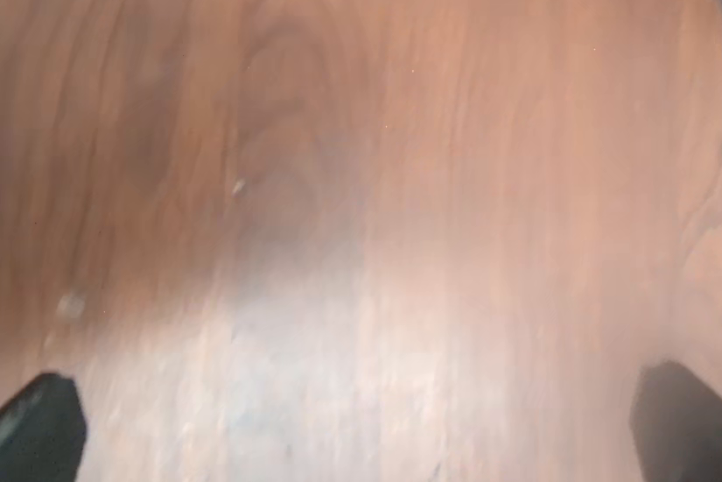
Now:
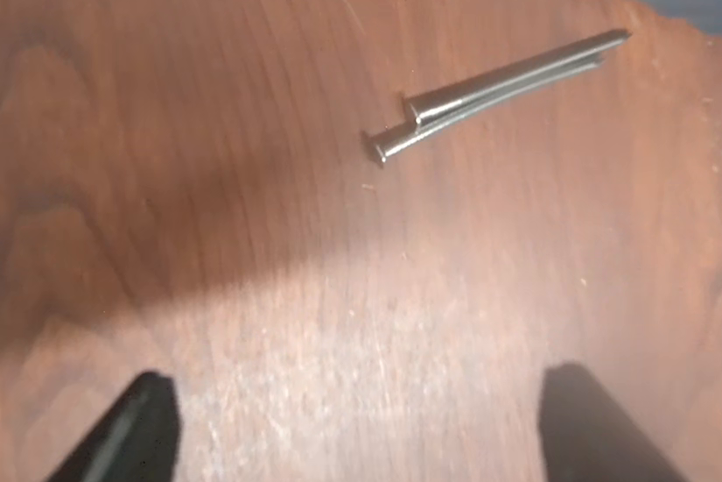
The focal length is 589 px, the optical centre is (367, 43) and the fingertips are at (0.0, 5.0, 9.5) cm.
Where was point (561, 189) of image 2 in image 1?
[631, 27]
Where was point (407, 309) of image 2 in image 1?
[520, 75]
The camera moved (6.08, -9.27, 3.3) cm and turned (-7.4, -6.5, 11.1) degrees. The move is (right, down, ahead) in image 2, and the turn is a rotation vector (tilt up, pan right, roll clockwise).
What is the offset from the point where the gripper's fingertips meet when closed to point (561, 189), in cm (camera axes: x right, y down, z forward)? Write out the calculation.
In image 1: (631, 27)
Lens distortion: small
Without the rotation = (631, 27) rotated by (7.4, 6.5, -11.1) degrees = (705, -114)
Shift in y = -114 − 189 = -303 px
Pixels from centre = -114 − 43 = -157 px
Depth = (focal length × move down − pixels from centre × move ahead) / shift = (589 × (-9.27) − (-157) × 3.3) / (-303) = (-5460.03 − (-518.1)) / (-303) = -4941.93 / (-303) = 16.3 cm
Right of the camera ≈ 5.4 cm
Down from the camera ≈ 3.8 cm
From the fingertips = (right, down, depth) − fingertips = (5.4, 3.8, 16.3) − (0.0, 5.0, 9.5) = (5.4, -1.2, 6.8) cm
If I closed now, would that point be between the fingertips? no
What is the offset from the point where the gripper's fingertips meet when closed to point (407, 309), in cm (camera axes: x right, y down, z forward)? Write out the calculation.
In image 1: (520, 75)
Lens distortion: small
Without the rotation = (520, 75) rotated by (7.4, 6.5, -11.1) degrees = (590, -39)
Shift in y = -39 − 309 = -348 px
Pixels from centre = -39 − 43 = -82 px
Depth = (focal length × move down − pixels from centre × move ahead) / shift = (589 × (-9.27) − (-82) × 3.3) / (-348) = (-5460.03 − (-270.6)) / (-348) = -5189.43 / (-348) = 14.9 cm
Right of the camera ≈ 1.0 cm
Down from the camera ≈ 6.3 cm
From the fingertips = (right, down, depth) − fingertips = (1.0, 6.3, 14.9) − (0.0, 5.0, 9.5) = (1.0, 1.3, 5.4) cm
If I closed now, would that point be between the fingertips? no
